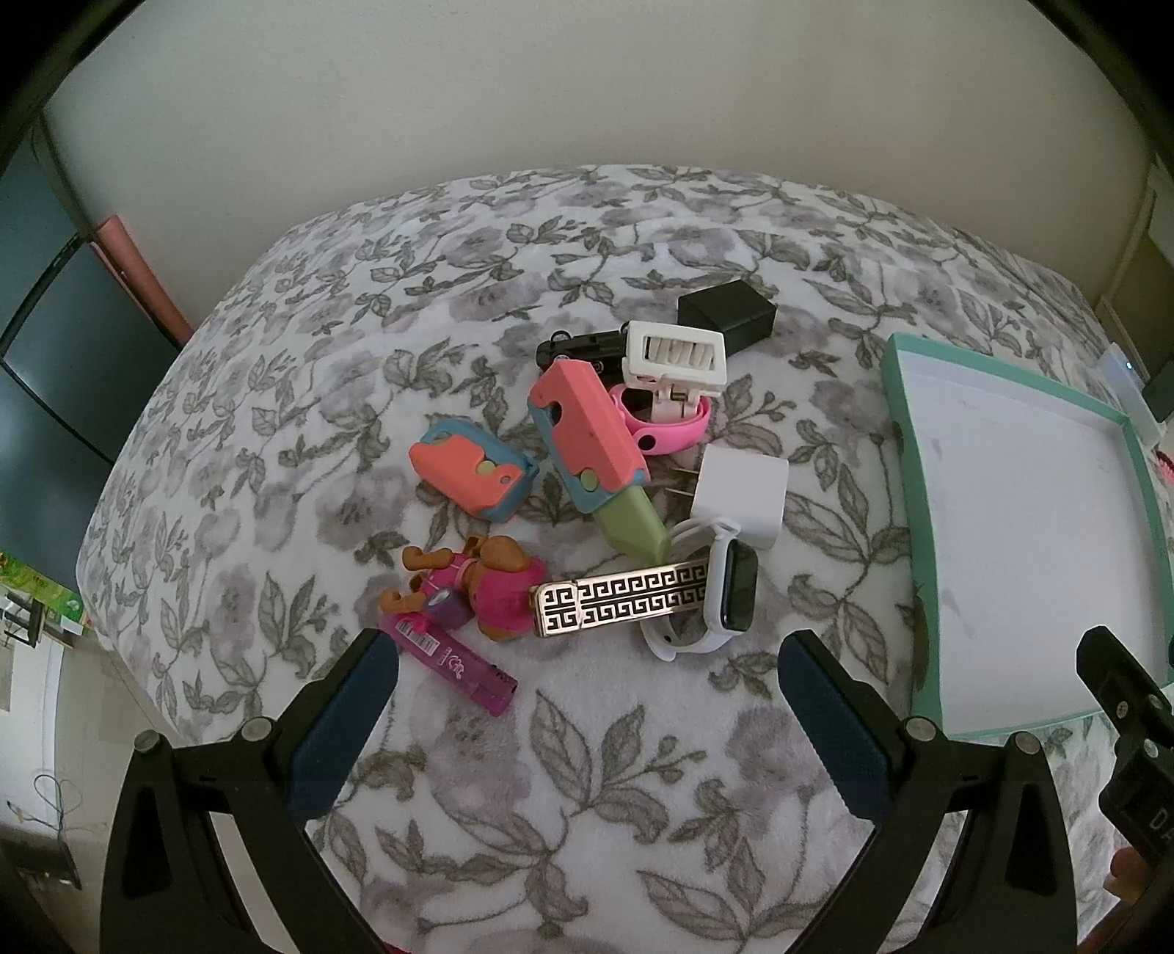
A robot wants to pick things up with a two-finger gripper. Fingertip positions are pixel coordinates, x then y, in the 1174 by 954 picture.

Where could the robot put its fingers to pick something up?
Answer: [[524, 474], [680, 476]]

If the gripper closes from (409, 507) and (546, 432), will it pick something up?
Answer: No

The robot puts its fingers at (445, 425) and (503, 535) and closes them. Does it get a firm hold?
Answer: Yes

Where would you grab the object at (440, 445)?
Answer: [[437, 517], [510, 431]]

